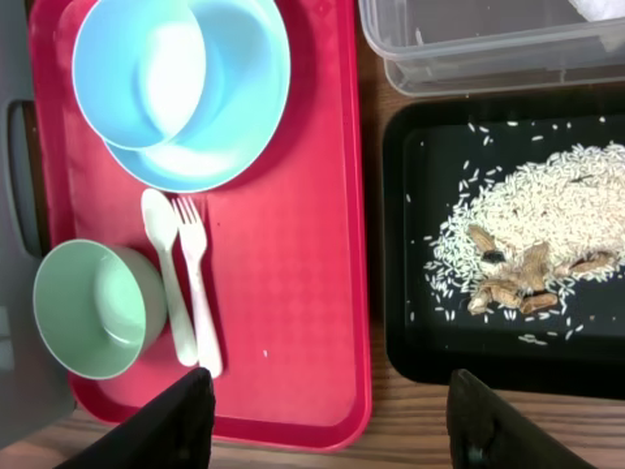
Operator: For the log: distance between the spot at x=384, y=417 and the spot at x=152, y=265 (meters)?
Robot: 0.239 m
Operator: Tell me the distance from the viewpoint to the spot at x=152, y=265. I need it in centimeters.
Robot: 38.6 cm
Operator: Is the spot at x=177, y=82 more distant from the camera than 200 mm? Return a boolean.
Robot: true
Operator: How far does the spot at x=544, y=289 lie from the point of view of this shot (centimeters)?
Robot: 28.3 cm
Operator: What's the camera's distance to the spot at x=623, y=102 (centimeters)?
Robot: 25.6 cm
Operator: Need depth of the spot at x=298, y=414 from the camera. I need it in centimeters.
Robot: 35.8 cm
